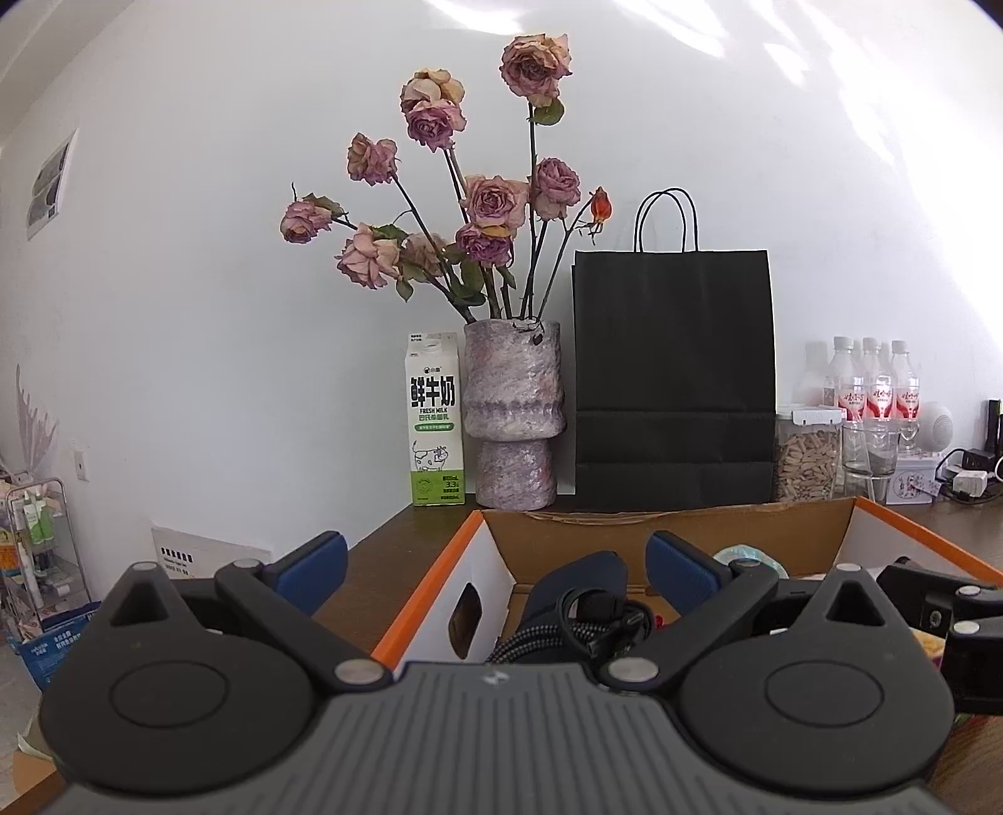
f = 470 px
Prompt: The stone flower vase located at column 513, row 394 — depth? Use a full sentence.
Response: The stone flower vase located at column 513, row 394 appears at a camera distance of 567 mm.

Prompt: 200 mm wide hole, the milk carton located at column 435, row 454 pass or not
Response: yep

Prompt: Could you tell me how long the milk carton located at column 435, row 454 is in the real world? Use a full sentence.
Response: The real-world length of the milk carton located at column 435, row 454 comes to approximately 234 mm.

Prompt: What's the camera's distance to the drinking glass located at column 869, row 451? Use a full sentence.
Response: The distance from the camera to the drinking glass located at column 869, row 451 is 483 mm.

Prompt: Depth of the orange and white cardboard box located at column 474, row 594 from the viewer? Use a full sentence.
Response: The orange and white cardboard box located at column 474, row 594 has a depth from the camera of 279 mm.

